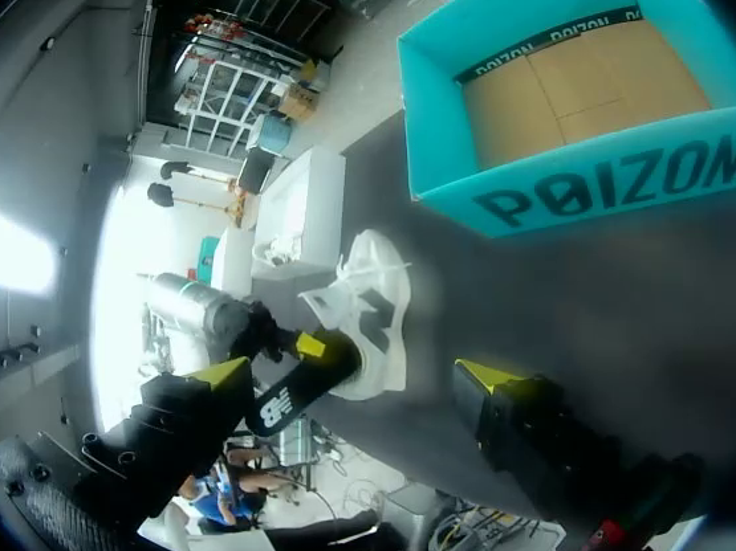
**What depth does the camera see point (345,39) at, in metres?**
2.631 m

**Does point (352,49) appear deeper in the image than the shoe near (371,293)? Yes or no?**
yes

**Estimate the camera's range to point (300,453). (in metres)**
1.852 m

